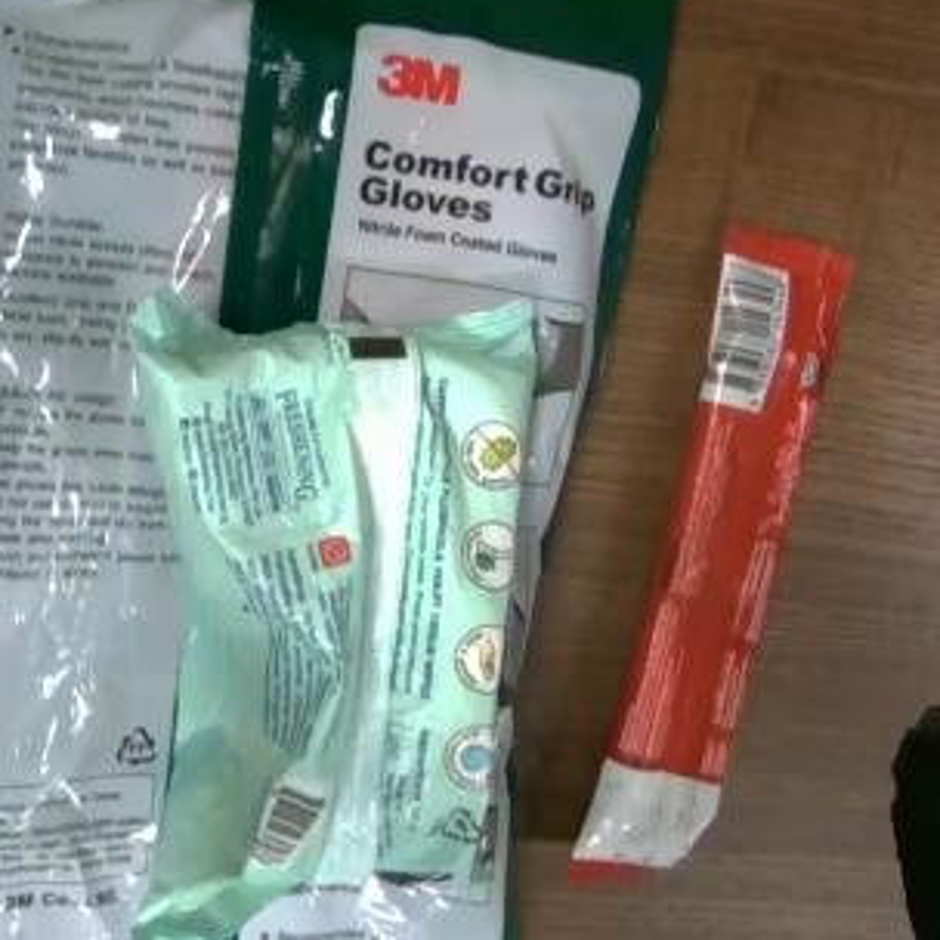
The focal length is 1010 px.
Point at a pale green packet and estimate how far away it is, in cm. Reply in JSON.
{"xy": [341, 428], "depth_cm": 18.0}
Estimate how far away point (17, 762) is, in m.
0.20
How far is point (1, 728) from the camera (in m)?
0.20
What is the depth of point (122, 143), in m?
0.19
